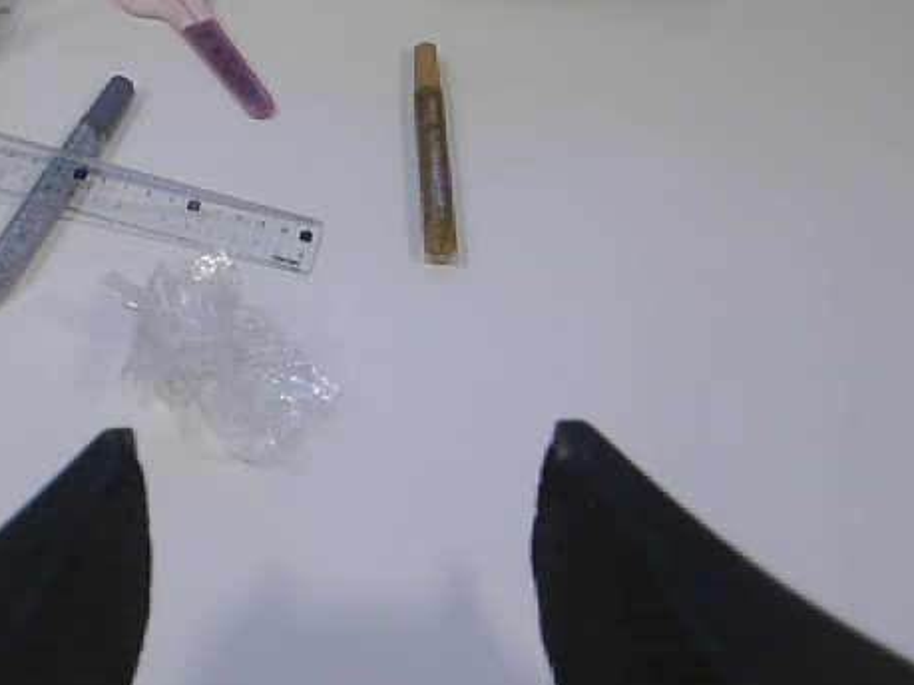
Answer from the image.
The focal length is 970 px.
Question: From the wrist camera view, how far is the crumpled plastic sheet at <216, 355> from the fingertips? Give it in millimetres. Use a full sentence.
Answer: The gap from the gripper tips to the crumpled plastic sheet at <216, 355> is around 270 millimetres.

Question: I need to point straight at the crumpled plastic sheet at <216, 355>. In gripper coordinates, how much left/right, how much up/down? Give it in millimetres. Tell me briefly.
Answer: Shift 44 millimetres left and 125 millimetres down.

